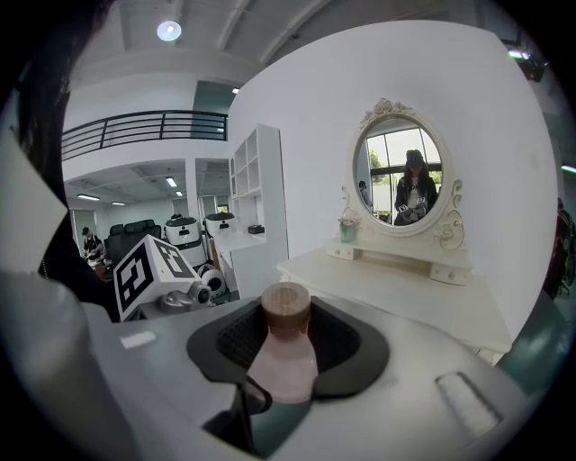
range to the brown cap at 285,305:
9 cm
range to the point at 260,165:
115 cm
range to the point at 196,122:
253 cm
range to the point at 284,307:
9 cm
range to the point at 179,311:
10 cm
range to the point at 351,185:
72 cm
